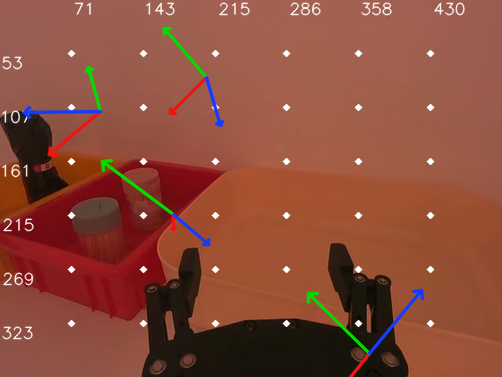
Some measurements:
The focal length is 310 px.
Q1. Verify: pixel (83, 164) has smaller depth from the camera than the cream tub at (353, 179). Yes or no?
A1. No.

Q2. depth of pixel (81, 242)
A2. 336 millimetres.

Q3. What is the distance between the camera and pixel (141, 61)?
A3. 456 millimetres.

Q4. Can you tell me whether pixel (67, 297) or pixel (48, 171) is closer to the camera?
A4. Pixel (67, 297).

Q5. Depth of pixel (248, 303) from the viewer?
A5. 227 millimetres.

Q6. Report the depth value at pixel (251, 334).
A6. 111 millimetres.

